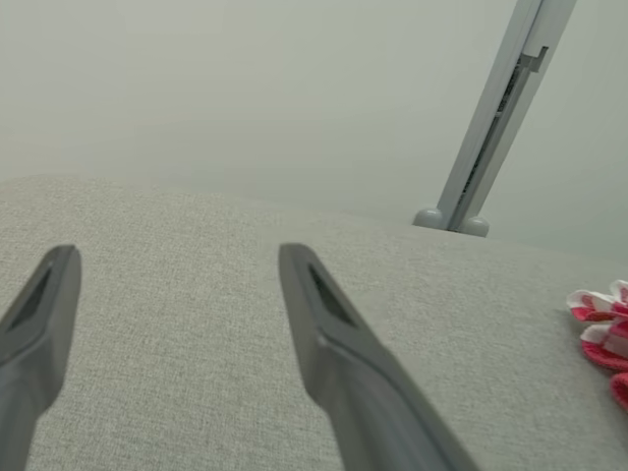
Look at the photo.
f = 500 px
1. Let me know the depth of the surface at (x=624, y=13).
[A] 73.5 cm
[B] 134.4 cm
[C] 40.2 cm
A
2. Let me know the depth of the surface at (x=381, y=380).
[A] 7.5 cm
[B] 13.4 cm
A
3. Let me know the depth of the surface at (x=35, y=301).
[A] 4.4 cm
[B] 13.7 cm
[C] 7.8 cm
C
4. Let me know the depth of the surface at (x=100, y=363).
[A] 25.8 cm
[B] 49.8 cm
A
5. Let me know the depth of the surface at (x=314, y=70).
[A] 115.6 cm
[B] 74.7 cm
B
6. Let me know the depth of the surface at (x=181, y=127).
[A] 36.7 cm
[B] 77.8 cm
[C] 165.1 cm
B
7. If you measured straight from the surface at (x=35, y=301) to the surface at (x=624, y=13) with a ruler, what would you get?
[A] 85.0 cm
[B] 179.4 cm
A
